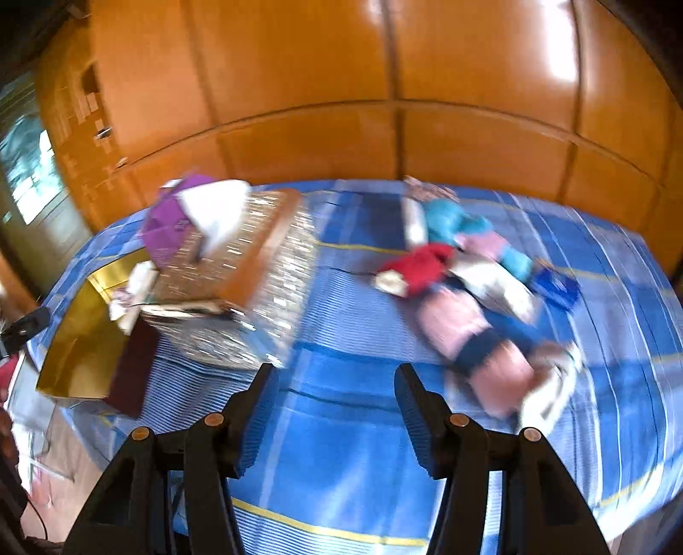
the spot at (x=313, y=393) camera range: 21.4 cm
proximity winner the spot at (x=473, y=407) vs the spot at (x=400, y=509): The spot at (x=400, y=509)
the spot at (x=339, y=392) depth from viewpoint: 21.3 cm
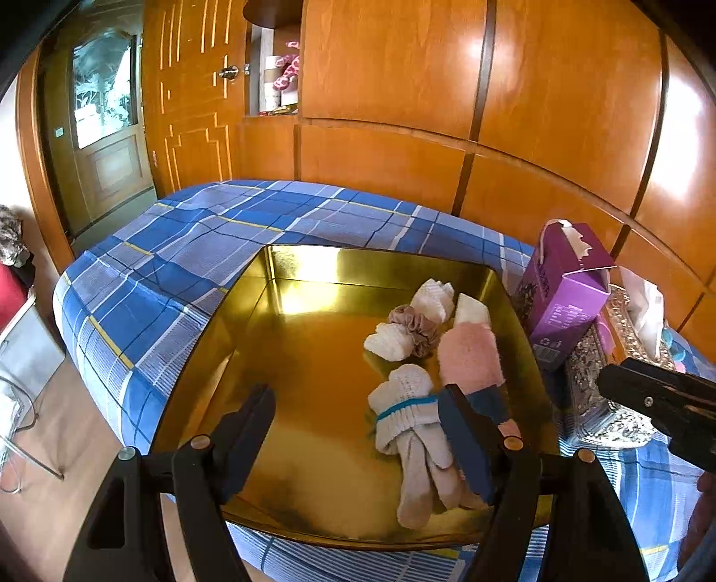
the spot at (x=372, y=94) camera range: 42.2 cm
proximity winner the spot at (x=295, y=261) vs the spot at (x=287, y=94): The spot at (x=295, y=261)
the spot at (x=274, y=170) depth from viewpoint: 63.2 cm
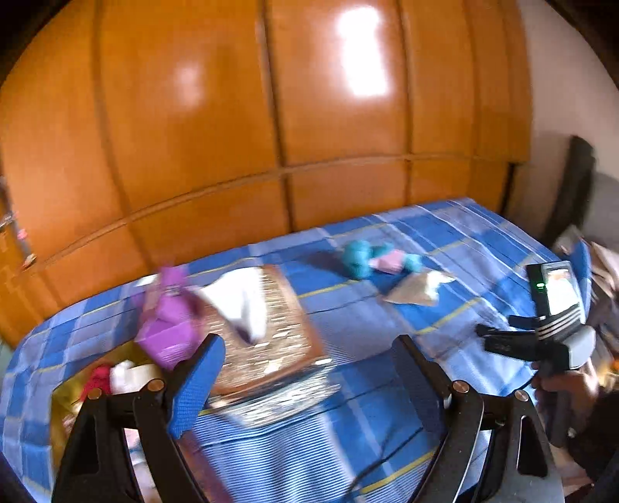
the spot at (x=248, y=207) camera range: 54.1 cm
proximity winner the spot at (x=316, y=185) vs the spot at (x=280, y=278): The spot at (x=280, y=278)
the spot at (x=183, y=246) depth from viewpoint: 52.6 cm
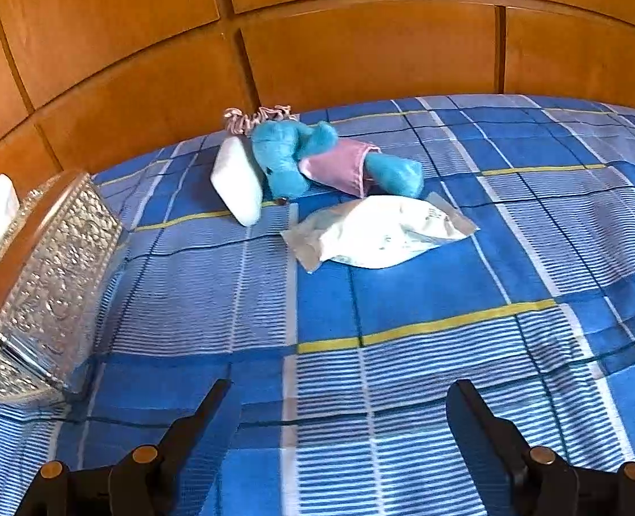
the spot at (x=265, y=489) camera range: 14.0 cm
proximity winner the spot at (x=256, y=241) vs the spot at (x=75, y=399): The spot at (x=75, y=399)
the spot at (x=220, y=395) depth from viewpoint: 9.9 cm
